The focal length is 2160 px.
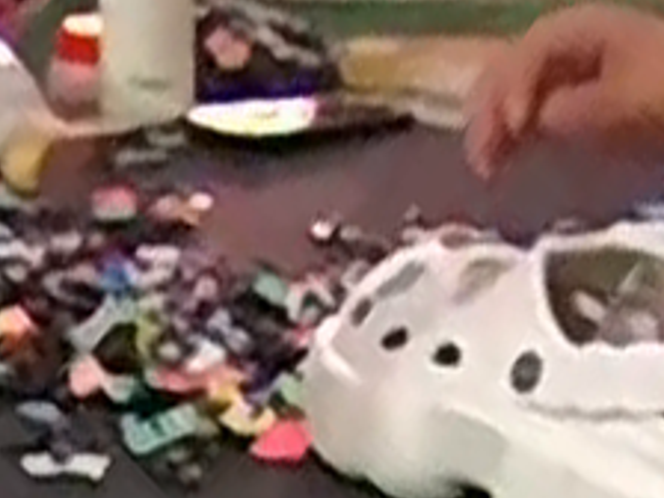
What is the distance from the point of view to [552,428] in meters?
0.779

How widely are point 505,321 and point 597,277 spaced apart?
121mm

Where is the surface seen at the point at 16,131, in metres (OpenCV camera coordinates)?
(-0.209, -0.078, 1.429)

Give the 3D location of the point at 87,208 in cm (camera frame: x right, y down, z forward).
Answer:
(-14.8, -2.4, 130.9)

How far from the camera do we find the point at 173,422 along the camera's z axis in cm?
94.3

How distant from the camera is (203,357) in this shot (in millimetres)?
987

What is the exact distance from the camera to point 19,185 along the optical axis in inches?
54.33

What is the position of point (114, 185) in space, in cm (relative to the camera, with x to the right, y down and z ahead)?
(-13.4, -4.0, 133.1)

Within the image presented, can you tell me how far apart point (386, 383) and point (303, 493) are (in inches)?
2.20

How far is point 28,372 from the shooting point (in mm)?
1008

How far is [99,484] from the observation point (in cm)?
88.2

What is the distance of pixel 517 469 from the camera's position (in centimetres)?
79.4

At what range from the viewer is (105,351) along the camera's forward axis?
1.011m

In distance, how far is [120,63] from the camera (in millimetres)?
1614

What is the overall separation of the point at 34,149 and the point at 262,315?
16.05 inches

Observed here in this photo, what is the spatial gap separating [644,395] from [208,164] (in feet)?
2.731
